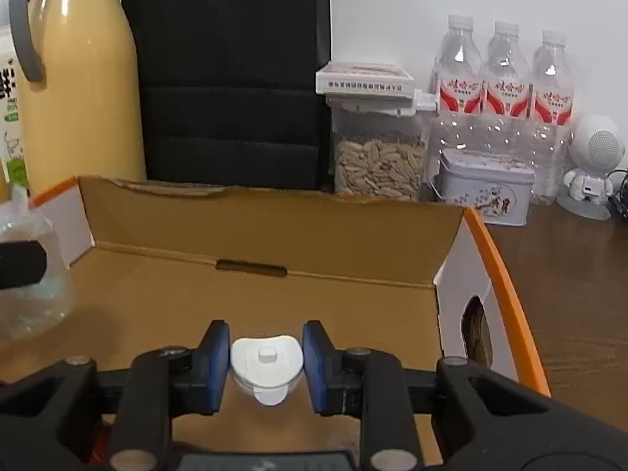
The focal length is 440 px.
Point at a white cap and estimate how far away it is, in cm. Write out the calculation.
Location: (266, 365)
Endpoints: (265, 337), (270, 406)
Size in pixels = sqrt((270 - 265)^2 + (406 - 337)^2) = 69 px
Physical size ≈ 2.0 cm
Depth = focal length * physical size / size in pixels = 440 * 2.0 / 69 = 12.8 cm
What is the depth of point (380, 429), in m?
0.065
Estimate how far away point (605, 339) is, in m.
0.248
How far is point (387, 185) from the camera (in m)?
0.461
